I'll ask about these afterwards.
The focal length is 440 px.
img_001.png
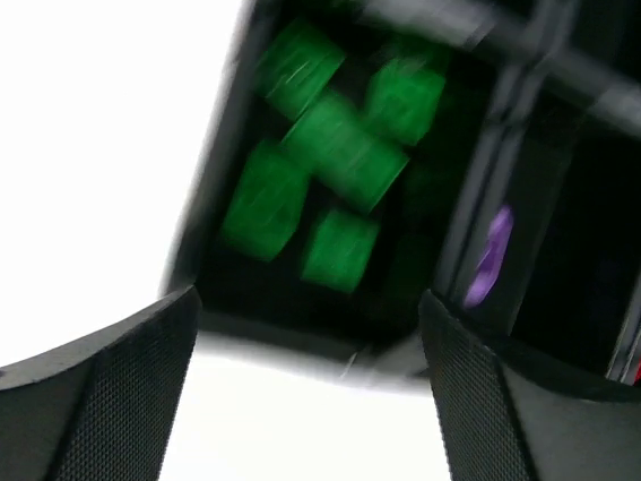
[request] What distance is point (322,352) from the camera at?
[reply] approximately 0.235 m
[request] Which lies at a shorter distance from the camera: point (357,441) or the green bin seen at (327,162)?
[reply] the green bin seen at (327,162)
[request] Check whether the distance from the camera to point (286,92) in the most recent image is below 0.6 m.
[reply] yes
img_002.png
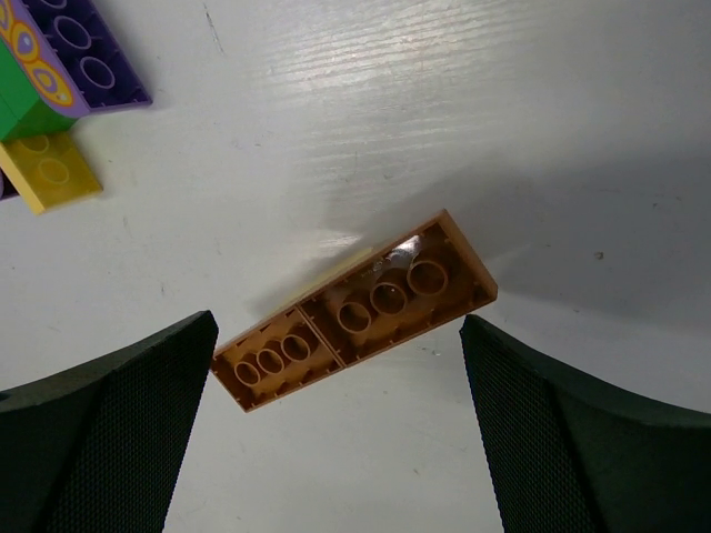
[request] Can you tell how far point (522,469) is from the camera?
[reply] approximately 0.097 m
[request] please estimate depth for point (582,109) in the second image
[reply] approximately 0.130 m
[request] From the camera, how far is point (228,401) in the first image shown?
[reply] approximately 0.260 m
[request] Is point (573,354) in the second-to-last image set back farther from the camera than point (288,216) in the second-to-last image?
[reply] yes
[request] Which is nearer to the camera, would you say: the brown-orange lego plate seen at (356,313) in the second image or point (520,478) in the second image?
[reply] point (520,478) in the second image
